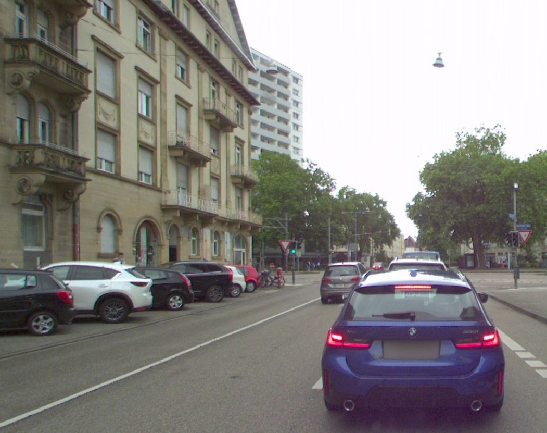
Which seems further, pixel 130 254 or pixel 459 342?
pixel 130 254

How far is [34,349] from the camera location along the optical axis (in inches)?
455

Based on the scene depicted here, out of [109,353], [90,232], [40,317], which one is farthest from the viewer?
[90,232]

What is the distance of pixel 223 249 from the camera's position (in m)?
39.9

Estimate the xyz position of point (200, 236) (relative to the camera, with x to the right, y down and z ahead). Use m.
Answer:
(-4.30, 1.39, 36.25)

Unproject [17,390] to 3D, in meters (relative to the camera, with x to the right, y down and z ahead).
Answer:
(-3.13, 2.25, 7.54)

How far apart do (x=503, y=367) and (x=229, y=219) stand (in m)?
36.3

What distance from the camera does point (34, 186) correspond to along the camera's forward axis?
2117cm

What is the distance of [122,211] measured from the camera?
27734 mm

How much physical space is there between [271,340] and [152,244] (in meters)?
21.9

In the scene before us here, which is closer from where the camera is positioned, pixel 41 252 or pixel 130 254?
pixel 41 252

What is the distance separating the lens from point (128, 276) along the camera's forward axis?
15.8m

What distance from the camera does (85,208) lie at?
25.2 meters

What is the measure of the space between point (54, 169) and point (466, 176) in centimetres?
5523

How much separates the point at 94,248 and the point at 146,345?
15.3 meters

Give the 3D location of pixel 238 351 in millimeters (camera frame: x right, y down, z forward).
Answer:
(-536, 2427, 9483)

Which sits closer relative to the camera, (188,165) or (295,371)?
(295,371)

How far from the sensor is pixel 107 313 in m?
15.5

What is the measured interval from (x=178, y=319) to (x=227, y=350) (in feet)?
23.4

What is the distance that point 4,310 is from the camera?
12990 millimetres

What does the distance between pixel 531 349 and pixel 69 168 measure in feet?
63.7

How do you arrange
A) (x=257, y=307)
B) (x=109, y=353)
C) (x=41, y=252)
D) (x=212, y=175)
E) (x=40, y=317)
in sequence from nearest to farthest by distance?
(x=109, y=353)
(x=40, y=317)
(x=257, y=307)
(x=41, y=252)
(x=212, y=175)

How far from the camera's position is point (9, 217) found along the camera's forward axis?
831 inches
